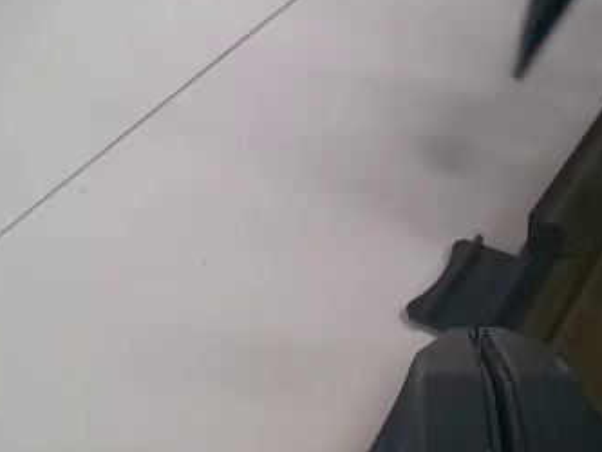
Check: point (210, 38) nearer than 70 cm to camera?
yep

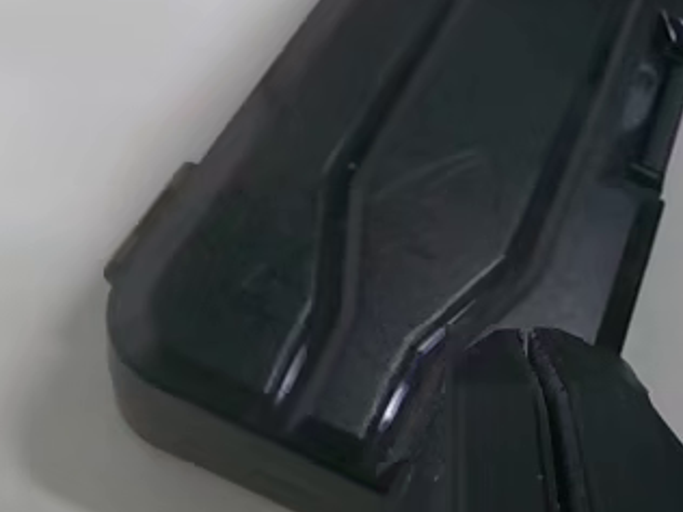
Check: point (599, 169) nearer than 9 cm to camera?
nope

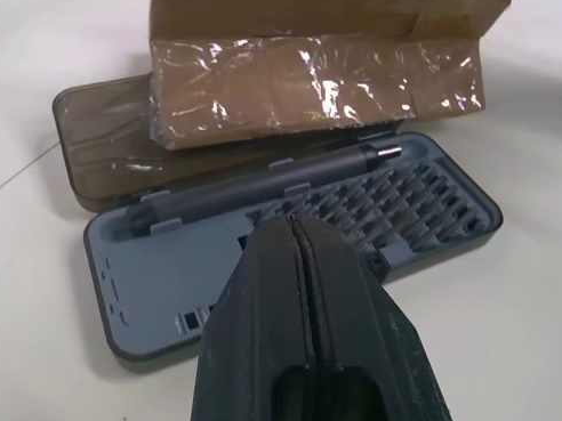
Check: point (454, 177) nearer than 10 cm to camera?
nope

